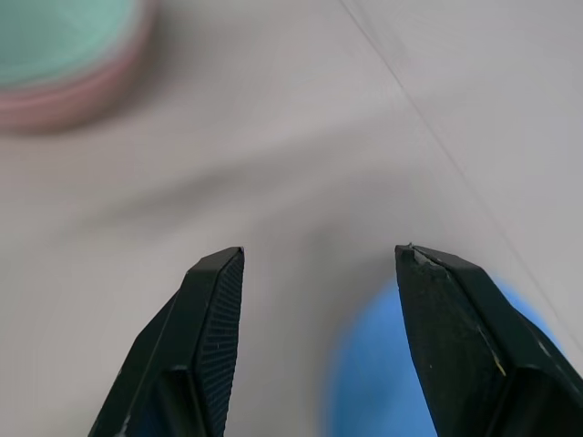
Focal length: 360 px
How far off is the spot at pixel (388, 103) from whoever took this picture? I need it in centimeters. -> 28.3
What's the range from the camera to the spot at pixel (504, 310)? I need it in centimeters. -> 6.4
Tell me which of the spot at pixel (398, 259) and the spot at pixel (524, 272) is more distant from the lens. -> spot at pixel (524, 272)
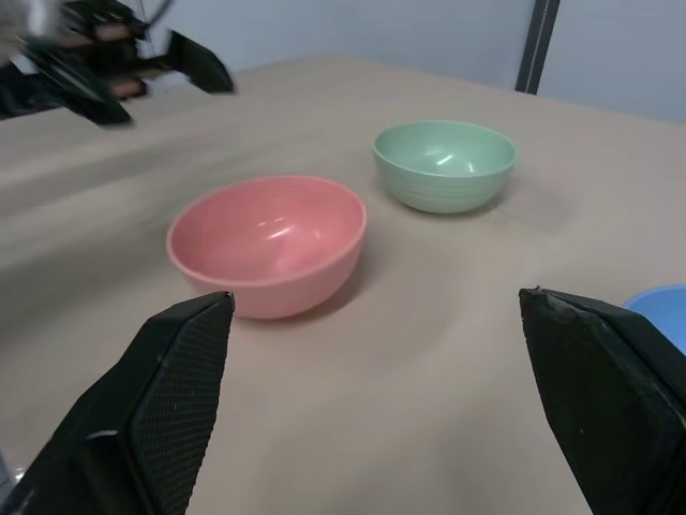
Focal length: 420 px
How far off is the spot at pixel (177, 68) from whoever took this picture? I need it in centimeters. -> 34.8
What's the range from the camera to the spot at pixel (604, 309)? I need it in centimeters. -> 7.7
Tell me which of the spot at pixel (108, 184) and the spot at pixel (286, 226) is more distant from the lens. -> spot at pixel (108, 184)
